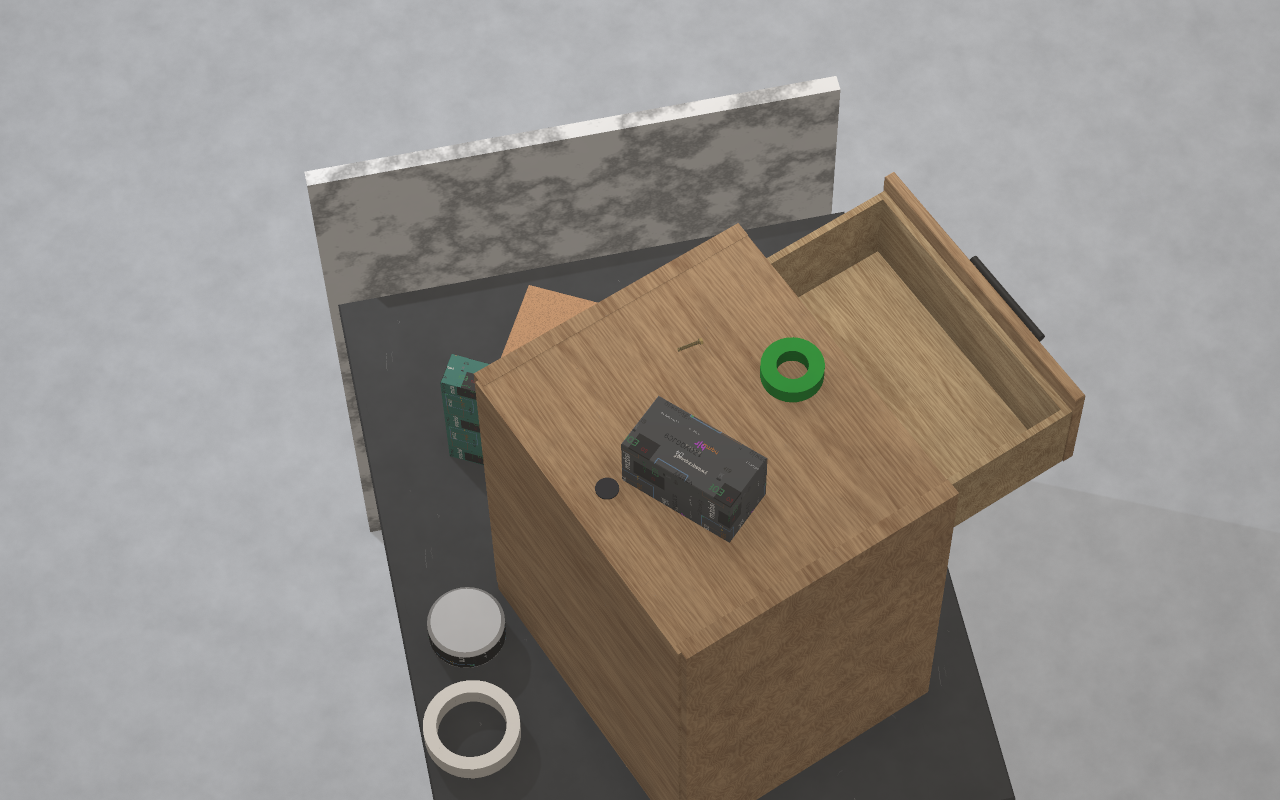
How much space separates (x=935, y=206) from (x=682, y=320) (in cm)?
153.1

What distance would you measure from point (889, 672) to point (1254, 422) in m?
1.286

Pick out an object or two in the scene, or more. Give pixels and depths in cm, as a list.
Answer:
- coin (607, 488): 308.8 cm

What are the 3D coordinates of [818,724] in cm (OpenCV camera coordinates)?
(18.7, 33.9, 334.8)

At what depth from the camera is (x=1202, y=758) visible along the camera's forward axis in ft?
13.818

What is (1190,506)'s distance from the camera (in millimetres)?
4400

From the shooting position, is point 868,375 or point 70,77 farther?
point 70,77

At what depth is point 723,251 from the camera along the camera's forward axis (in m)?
3.225

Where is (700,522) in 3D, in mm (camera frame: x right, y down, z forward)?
(58, 117, 3062)

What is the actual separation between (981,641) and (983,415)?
41.86 inches

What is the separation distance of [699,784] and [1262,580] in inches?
52.44

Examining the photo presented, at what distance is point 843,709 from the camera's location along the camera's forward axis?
3358mm

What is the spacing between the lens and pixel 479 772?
341.8 cm

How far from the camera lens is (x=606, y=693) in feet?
10.963

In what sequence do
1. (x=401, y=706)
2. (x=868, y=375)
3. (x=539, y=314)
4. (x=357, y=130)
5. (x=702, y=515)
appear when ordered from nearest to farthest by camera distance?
1. (x=702, y=515)
2. (x=868, y=375)
3. (x=539, y=314)
4. (x=401, y=706)
5. (x=357, y=130)

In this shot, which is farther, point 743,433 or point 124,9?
point 124,9

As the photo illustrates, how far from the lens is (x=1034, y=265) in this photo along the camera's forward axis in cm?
459.9

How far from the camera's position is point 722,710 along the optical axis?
315.3 centimetres
